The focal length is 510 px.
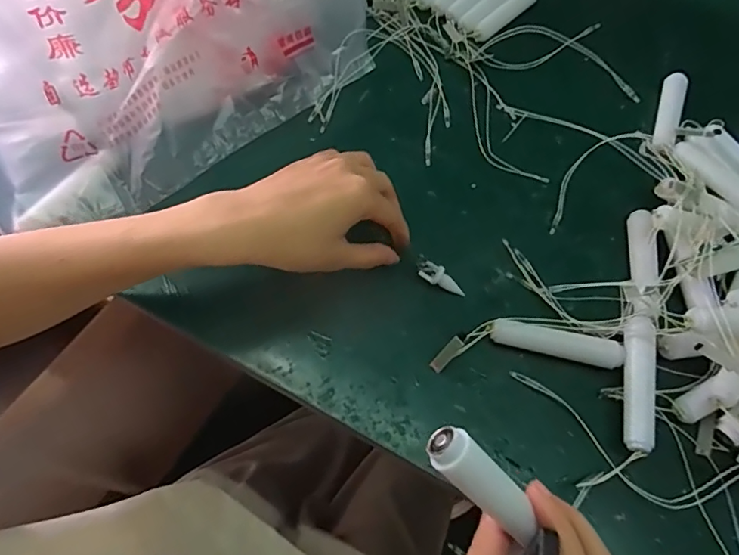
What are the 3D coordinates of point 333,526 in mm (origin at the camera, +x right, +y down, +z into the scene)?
(-41, 283, 585)

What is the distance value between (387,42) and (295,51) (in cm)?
10.0

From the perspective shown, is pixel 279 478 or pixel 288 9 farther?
pixel 279 478

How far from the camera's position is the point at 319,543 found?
1.834 feet

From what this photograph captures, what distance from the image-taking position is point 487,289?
1.256 ft

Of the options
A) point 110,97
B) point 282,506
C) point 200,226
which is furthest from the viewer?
point 282,506

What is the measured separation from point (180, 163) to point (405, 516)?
0.411 m

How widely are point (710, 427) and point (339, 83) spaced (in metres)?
0.394

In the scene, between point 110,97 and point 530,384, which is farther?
point 110,97

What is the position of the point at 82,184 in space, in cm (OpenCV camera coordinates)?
(-21.6, -7.0, 38.8)

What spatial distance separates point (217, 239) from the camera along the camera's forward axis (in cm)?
29.3

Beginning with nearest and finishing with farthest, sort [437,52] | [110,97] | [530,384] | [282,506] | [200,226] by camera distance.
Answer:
[200,226]
[530,384]
[110,97]
[437,52]
[282,506]

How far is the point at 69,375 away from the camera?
0.675 m

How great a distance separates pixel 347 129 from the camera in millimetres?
451

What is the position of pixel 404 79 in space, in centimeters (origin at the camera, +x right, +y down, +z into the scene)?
(3.3, -18.4, 48.0)

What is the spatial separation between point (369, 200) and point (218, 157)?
0.526 ft

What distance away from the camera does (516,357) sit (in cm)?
35.7

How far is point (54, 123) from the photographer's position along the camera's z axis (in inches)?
15.03

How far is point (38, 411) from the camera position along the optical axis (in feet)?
2.143

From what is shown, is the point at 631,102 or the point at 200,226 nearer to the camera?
the point at 200,226

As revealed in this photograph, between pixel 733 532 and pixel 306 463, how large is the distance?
0.452 meters

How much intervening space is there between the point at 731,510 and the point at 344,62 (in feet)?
1.457

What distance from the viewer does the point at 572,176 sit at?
0.430 metres
